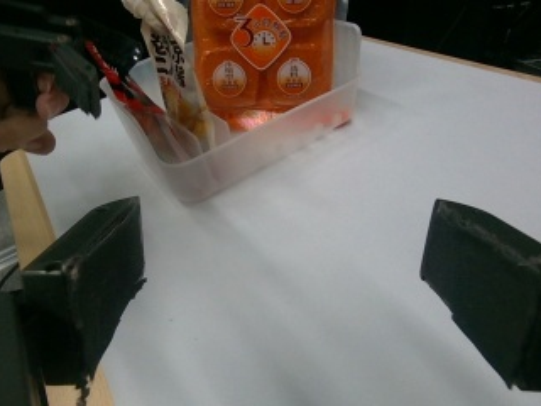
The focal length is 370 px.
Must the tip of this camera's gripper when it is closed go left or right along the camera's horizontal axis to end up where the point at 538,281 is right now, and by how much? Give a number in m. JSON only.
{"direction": "right", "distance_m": 0.042}

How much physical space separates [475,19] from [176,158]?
1530mm

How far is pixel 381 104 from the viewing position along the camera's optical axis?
1.395 feet

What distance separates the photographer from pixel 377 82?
0.466 meters

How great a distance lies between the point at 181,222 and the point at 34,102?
5.72 inches

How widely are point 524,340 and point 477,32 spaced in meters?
1.710

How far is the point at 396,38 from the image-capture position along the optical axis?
1537 mm

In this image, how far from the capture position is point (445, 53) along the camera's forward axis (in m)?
1.497

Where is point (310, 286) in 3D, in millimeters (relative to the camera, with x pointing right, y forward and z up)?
(27, 255, -57)

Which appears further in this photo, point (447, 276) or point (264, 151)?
point (264, 151)

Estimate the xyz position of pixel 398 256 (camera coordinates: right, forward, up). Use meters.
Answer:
(0.089, 0.265, -0.038)

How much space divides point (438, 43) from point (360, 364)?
1574 millimetres

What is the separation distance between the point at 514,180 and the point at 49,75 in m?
0.346

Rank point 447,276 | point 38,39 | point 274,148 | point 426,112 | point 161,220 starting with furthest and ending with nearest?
point 426,112 → point 274,148 → point 161,220 → point 38,39 → point 447,276

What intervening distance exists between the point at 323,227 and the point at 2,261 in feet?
4.410

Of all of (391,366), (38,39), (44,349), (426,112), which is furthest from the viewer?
(426,112)

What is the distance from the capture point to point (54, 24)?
0.650 feet

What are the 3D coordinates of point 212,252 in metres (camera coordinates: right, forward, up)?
(-0.046, 0.288, -0.039)

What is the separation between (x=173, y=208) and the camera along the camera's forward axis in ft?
1.092

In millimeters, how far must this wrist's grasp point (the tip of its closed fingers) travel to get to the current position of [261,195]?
221

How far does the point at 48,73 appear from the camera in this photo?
8.08 inches

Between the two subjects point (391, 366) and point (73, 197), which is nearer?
point (391, 366)

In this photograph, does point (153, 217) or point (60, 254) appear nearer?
point (60, 254)

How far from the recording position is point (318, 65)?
0.385 metres

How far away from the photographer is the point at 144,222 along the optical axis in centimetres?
32.5

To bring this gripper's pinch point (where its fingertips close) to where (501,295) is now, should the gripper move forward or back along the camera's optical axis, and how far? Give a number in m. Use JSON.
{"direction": "back", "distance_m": 0.044}

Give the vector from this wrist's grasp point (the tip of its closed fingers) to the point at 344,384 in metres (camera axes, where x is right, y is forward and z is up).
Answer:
(0.039, 0.092, -0.094)
